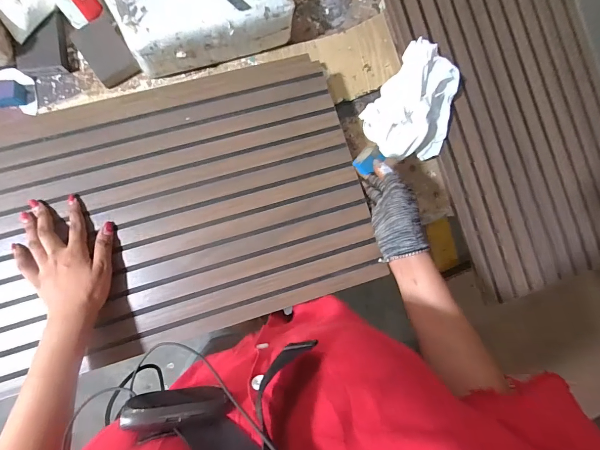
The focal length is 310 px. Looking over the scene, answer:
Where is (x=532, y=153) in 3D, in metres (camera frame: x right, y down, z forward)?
(0.447, -0.137, 0.594)

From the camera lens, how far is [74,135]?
1.576 ft

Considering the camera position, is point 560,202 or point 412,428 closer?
point 412,428

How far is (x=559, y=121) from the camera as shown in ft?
1.97

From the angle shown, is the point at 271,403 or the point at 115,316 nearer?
the point at 271,403

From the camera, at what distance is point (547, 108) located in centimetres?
60.2

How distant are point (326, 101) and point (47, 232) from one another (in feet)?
1.50

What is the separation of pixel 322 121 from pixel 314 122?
0.01 meters

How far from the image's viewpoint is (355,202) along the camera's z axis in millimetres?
493

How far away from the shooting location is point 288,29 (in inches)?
21.37

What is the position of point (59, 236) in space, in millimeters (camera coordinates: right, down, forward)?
(-340, 16, 437)

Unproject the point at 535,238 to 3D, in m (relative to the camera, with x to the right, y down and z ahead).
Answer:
(0.447, 0.025, 0.586)

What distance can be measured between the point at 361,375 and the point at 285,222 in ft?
0.97

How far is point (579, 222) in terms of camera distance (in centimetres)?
59.3

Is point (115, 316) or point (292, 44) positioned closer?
point (115, 316)

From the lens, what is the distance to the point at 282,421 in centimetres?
20.2

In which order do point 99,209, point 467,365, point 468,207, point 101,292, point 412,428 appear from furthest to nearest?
point 468,207 → point 99,209 → point 101,292 → point 467,365 → point 412,428

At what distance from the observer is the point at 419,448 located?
0.18m

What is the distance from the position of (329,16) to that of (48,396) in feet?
2.40

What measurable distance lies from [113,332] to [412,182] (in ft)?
1.79

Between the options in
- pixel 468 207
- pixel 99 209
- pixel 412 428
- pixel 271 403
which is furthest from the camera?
pixel 468 207

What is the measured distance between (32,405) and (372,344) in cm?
37.3

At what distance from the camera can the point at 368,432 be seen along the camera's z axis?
0.19 m
